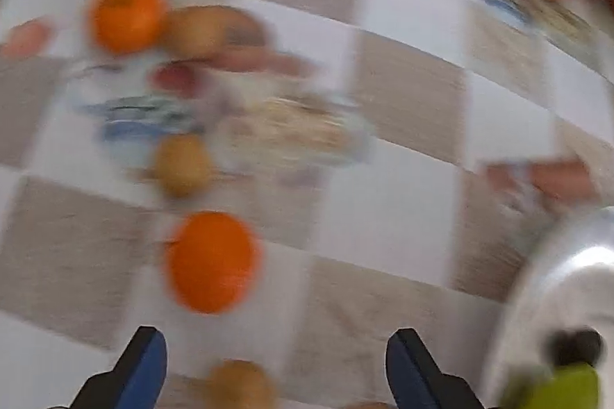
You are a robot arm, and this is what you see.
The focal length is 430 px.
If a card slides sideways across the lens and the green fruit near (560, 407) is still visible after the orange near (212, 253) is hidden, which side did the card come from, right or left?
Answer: left
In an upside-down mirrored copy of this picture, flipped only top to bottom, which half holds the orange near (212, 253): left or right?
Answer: left
